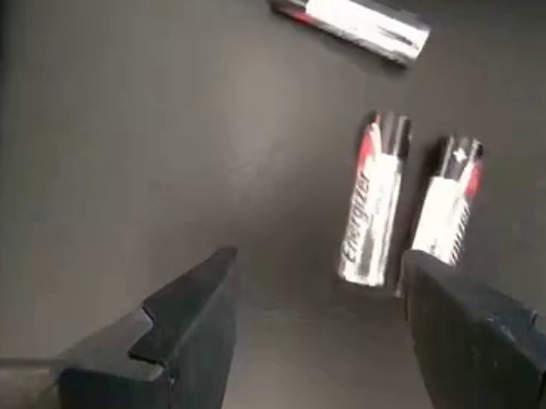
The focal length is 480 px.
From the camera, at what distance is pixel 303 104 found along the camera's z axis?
0.152m

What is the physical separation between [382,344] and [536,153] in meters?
0.077

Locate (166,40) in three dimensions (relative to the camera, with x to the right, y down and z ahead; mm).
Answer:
(-35, -53, 155)

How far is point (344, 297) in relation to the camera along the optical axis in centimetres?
15.0

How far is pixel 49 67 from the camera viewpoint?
156 mm

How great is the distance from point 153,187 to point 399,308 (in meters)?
0.086

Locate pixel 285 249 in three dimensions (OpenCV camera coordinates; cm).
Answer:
(0.4, 1.4, 15.2)

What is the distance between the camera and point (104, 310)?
6.05 inches

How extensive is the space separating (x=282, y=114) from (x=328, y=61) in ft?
0.075

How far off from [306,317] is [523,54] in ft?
0.356

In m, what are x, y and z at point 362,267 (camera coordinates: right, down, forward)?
(0.026, 0.018, 0.139)

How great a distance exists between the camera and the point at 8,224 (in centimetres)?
15.6

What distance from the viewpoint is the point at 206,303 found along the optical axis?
7.7cm

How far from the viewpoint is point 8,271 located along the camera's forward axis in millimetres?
155

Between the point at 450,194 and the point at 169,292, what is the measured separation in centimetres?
9.1

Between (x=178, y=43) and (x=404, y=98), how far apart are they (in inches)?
2.95

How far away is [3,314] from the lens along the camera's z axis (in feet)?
0.507

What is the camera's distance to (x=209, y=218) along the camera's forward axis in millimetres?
153
